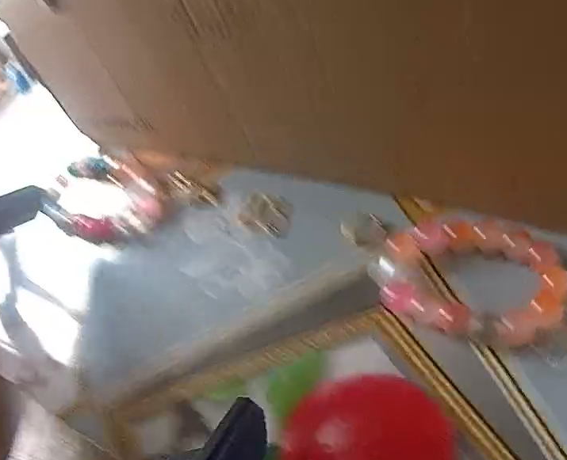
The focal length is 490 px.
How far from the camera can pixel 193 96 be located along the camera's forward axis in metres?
0.20

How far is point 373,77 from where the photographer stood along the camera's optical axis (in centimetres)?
13.0

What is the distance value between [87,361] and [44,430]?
0.121 ft

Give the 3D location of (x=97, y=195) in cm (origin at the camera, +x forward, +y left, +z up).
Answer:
(24.8, 10.1, 1.9)

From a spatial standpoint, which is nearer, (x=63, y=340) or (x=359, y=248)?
(x=359, y=248)

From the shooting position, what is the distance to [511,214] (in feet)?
0.46

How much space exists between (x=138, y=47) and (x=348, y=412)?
0.16 metres

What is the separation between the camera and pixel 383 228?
163 mm

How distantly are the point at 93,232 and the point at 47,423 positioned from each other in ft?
0.30

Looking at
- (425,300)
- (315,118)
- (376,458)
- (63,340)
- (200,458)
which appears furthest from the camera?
(63,340)

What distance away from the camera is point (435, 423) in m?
0.12

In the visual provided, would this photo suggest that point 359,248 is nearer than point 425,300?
No

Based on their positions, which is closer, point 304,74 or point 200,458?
point 200,458

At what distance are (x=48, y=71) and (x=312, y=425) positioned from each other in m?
0.23

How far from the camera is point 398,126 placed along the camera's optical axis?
0.457 feet

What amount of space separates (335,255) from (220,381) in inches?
2.23

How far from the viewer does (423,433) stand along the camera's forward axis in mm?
117

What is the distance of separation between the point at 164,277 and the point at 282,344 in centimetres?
6.4

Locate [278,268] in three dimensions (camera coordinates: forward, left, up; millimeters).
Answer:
(170, 2, -13)

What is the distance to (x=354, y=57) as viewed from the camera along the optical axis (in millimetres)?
128

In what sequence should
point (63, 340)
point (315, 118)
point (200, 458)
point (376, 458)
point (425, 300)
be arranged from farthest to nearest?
point (63, 340) > point (315, 118) > point (425, 300) > point (376, 458) > point (200, 458)

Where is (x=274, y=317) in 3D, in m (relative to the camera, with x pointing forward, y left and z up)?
(0.158, 0.003, -0.028)

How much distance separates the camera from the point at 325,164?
0.18 m
